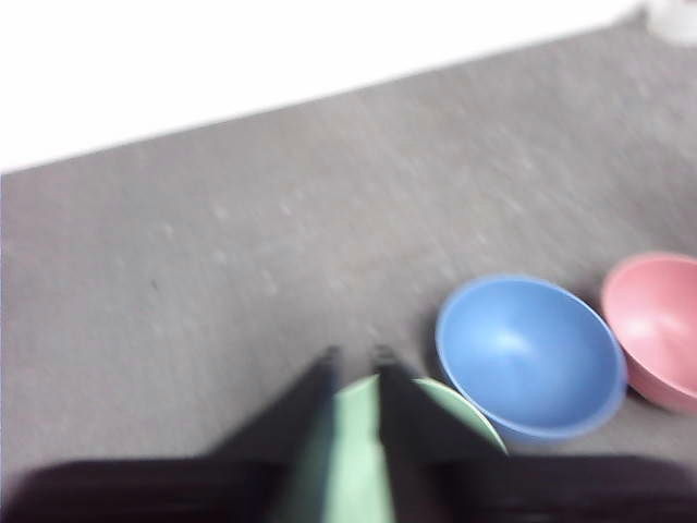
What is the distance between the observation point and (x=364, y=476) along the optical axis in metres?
0.410

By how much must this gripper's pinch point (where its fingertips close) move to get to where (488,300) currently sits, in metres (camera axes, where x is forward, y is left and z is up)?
(0.341, -0.126, -0.009)

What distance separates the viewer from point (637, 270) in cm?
48.7

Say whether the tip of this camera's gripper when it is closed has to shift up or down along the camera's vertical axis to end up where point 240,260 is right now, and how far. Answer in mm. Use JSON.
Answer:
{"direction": "up", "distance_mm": 28}

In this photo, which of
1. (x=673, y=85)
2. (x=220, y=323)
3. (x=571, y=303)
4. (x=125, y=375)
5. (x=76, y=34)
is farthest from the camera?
(x=673, y=85)

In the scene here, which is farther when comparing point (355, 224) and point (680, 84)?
point (680, 84)

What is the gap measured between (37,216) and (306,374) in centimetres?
66.5

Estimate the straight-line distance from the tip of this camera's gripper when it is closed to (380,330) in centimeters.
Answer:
38.6

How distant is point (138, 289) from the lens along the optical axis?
0.556 m

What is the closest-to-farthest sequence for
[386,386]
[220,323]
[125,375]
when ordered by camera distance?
[386,386]
[125,375]
[220,323]

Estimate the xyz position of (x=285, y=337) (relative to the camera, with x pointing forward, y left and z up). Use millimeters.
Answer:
(512, 74, -78)

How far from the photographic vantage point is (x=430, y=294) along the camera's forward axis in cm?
54.6

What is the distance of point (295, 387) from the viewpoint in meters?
0.106

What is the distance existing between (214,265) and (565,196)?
452 mm

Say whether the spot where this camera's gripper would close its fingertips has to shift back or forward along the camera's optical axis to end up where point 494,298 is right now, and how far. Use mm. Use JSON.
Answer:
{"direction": "forward", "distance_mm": 342}

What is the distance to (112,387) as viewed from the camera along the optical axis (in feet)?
1.563

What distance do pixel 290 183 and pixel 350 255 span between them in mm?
157

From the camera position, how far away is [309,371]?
11.3 cm

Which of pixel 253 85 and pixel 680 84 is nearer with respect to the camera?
pixel 253 85

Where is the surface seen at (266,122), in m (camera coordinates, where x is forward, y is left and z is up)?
(0.770, 0.141, 0.217)

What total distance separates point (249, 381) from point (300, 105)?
0.489 m

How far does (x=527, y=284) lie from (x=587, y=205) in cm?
23.3

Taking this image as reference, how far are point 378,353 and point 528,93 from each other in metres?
0.546

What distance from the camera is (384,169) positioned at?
2.267 ft

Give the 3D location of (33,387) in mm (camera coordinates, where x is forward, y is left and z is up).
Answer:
(478, 311, -120)

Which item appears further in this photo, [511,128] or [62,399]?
[511,128]

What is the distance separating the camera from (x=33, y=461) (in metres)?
0.431
